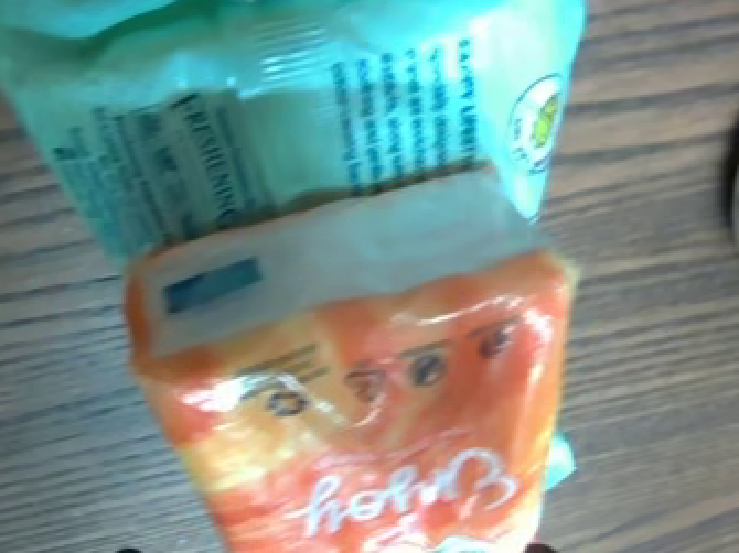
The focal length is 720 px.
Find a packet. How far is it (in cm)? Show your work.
Pixel: (347, 329)
Edges: (178, 451), (561, 356)
Size in the image = √((561 - 178)² + (451 - 356)²) = 395 px
Real size ≈ 4.8 cm
Depth = focal length × real size / size in the image = 720 × 4.8 / 395 = 8.7 cm
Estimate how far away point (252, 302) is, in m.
0.083
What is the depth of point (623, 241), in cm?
14.7
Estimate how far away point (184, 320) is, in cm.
8.4
